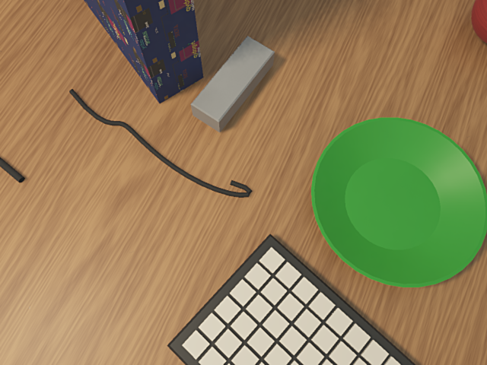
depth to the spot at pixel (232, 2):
488 mm.
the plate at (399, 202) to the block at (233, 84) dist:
198 mm.
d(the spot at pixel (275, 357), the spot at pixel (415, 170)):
221 mm.
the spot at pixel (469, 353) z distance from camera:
374 mm.
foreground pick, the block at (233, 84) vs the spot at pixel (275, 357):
The spot at pixel (275, 357).
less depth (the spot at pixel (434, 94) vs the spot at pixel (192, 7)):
The spot at pixel (192, 7).
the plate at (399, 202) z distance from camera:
412 mm.
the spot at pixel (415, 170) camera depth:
423 mm.
